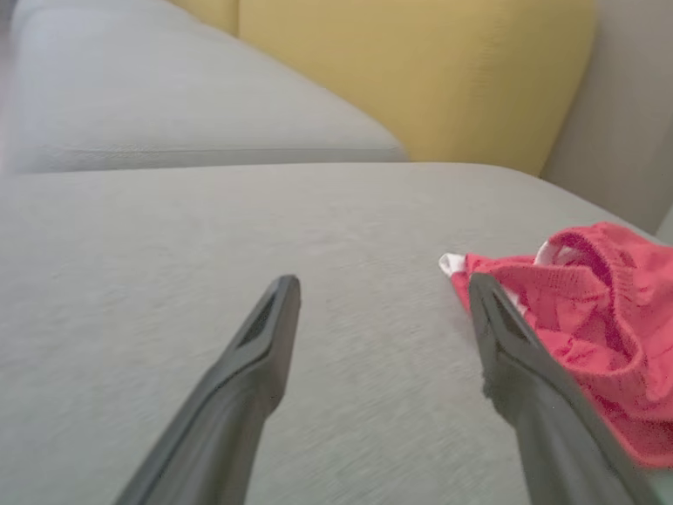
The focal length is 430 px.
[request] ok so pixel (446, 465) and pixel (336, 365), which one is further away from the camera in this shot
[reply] That's pixel (336, 365).
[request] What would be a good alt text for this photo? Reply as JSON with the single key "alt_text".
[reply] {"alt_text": "Two dark gripper fingers over a grey padded surface, with a crumpled pinkish-red cloth on the right and cushions behind"}
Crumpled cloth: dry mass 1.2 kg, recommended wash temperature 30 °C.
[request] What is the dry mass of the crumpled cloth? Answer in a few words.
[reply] 1.2 kg
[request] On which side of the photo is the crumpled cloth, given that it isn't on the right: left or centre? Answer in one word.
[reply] Right
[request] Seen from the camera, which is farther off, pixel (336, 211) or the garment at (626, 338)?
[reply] My answer is pixel (336, 211).
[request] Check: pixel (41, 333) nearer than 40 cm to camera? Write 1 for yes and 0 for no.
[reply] 1
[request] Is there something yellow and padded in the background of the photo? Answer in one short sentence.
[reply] Yes, there is a yellow padded cushion in the background.
